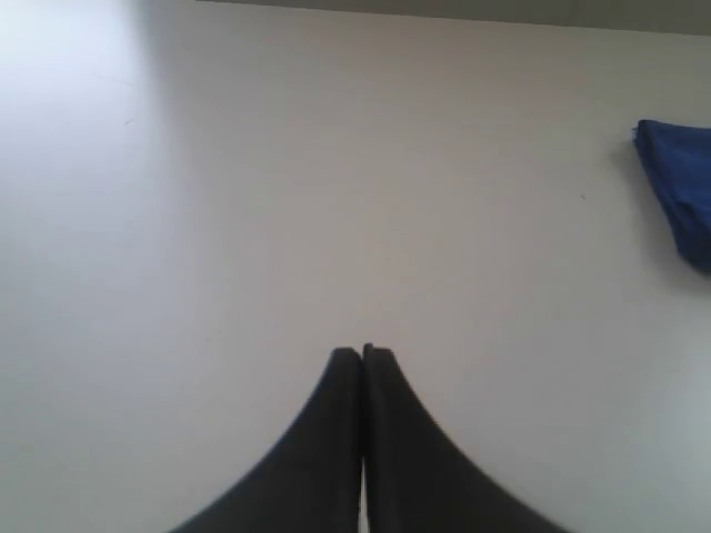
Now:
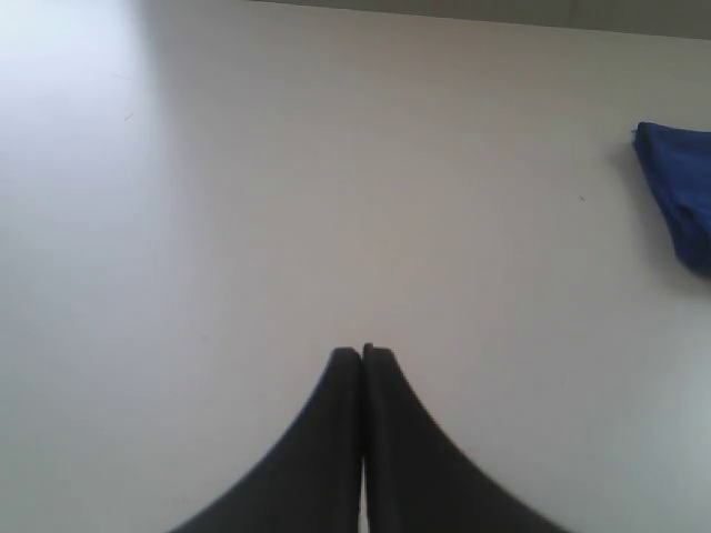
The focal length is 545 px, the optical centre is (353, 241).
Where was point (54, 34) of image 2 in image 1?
[55, 41]
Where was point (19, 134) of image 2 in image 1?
[20, 140]
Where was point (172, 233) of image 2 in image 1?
[172, 236]
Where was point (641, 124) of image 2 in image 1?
[641, 122]
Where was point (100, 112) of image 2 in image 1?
[100, 117]
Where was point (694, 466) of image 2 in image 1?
[696, 465]
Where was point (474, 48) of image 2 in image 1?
[474, 48]
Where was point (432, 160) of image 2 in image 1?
[432, 160]
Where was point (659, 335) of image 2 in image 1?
[660, 333]
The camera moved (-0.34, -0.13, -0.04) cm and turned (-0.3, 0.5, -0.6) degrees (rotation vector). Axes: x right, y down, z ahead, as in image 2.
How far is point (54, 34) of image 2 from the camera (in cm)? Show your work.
Match in image 1: (55, 41)
Lens distortion: small
Corrected for the turn = (55, 41) rotated by (0.3, -0.5, 0.6) degrees = (50, 34)
Disparity in x = 50 - 54 = -4 px, too small to triangulate
Depth by eye: about 59.4 cm
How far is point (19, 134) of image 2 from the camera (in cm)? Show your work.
Match in image 1: (20, 140)
Lens distortion: small
Corrected for the turn = (20, 140) rotated by (0.3, -0.5, 0.6) degrees = (14, 133)
Disparity in x = 14 - 19 = -5 px, too small to triangulate
Depth by eye: about 43.2 cm
